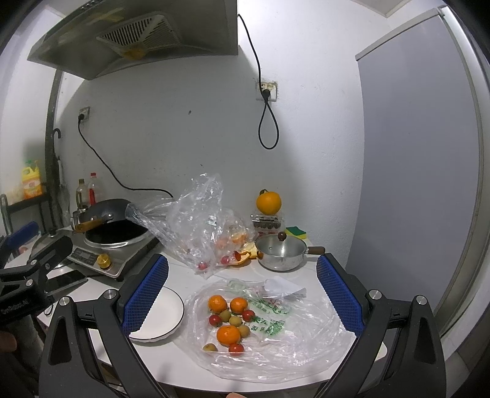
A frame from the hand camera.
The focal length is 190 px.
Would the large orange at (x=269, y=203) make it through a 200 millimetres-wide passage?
Yep
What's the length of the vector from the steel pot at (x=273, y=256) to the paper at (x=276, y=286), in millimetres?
Around 150 millimetres
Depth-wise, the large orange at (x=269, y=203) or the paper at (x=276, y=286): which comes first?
The paper
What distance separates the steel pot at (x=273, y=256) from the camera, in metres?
Around 0.530 metres
